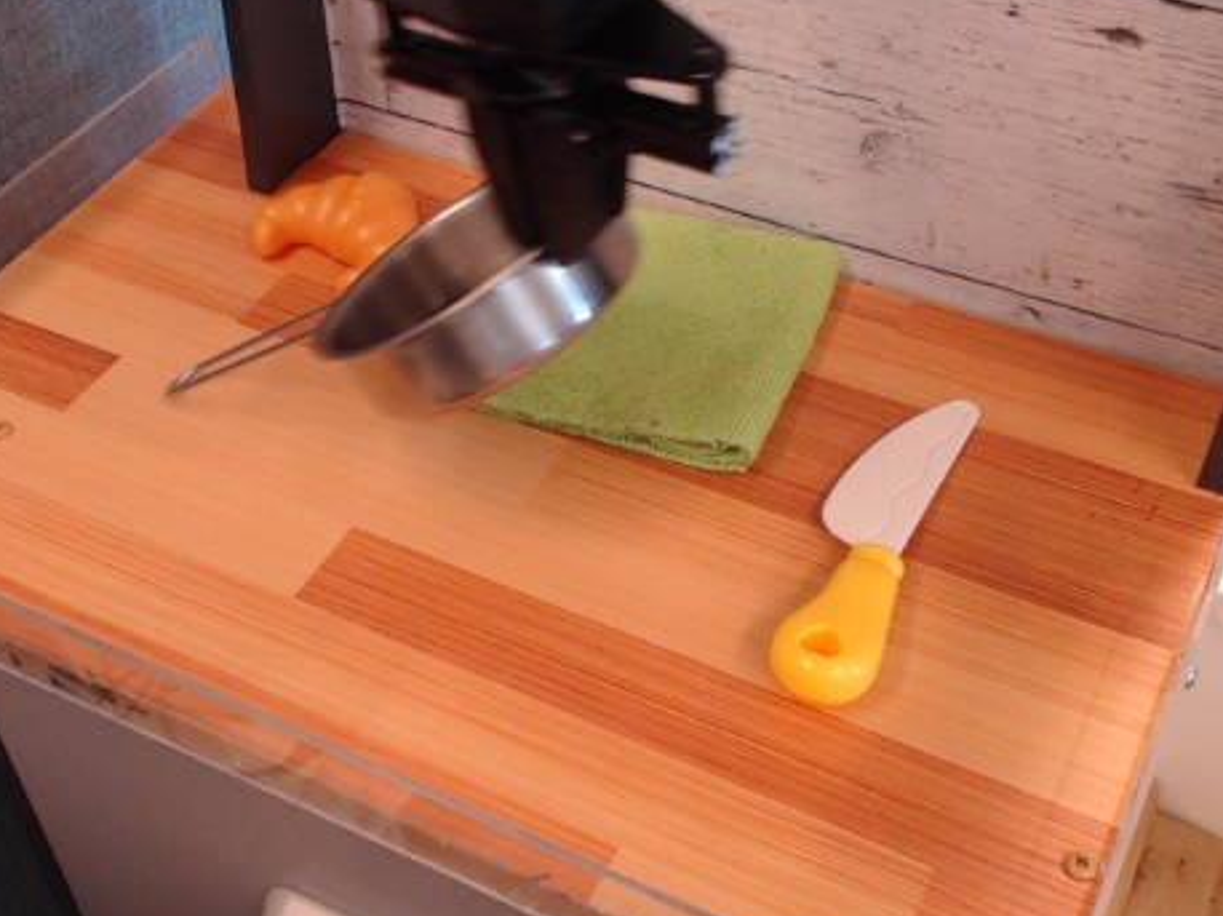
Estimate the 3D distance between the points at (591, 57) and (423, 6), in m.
0.050
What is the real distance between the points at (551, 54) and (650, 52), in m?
0.023
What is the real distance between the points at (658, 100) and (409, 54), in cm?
7.0
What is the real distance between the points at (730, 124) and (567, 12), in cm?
4.5
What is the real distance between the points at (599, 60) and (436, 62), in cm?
5.9
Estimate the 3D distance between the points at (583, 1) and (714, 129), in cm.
4.2
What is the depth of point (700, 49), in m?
0.363
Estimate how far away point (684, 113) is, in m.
0.378
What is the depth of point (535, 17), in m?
0.365
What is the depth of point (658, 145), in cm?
38.2
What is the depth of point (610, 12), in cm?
37.7
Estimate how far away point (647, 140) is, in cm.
38.3
